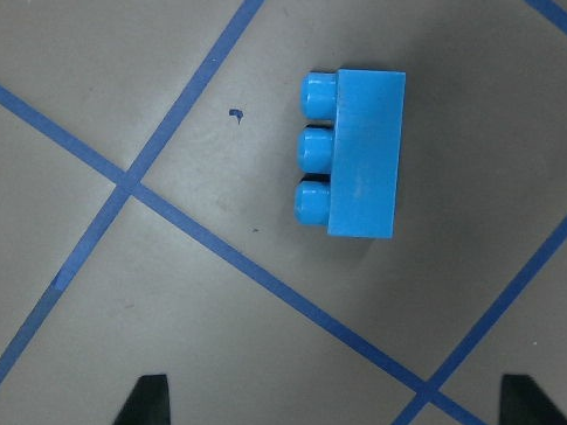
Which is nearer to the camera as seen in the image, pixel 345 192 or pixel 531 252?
pixel 345 192

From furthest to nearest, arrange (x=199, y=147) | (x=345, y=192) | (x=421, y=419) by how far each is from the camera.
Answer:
(x=421, y=419), (x=199, y=147), (x=345, y=192)

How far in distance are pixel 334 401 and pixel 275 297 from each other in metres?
0.085

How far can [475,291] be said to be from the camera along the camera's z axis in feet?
1.166

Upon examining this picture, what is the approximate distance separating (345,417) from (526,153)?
0.213m

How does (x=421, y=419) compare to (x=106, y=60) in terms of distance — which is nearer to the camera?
(x=106, y=60)

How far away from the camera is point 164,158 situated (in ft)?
1.117

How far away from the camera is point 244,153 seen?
33.8 cm

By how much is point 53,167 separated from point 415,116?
8.98 inches

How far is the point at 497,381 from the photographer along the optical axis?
1.213 feet

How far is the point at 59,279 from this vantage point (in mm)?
359

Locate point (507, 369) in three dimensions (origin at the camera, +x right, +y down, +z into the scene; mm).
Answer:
(152, 106, 367)

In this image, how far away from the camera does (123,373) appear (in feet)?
1.224

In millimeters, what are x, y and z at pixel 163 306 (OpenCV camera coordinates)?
(-79, 62, 362)

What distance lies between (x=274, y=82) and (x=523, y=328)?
230 mm

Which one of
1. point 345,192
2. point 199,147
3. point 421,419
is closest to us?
point 345,192

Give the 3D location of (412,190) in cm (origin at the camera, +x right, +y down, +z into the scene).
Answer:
(8.1, -1.4, 34.1)

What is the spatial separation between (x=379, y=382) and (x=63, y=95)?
276 mm

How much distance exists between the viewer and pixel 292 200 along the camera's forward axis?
344mm

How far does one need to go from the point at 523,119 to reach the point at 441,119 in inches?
1.99

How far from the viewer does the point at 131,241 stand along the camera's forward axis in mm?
352

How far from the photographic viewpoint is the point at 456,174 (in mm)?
338

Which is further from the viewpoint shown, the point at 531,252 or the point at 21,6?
the point at 531,252
